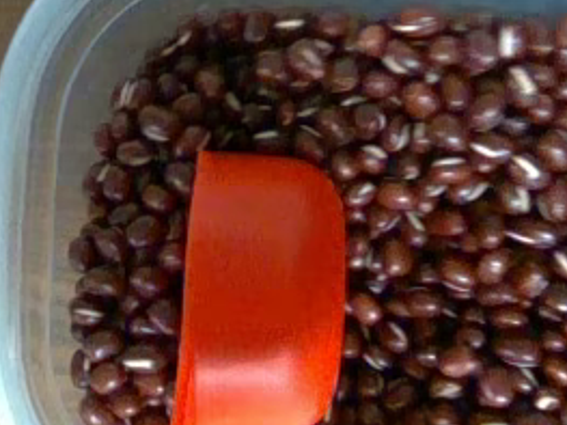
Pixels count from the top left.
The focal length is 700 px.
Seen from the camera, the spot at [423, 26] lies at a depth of 13.4 cm.
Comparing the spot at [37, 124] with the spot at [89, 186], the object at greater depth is the spot at [89, 186].
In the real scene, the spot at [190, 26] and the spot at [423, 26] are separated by 4.4 cm, point to point.
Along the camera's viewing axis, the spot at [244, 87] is 14.2 cm out.
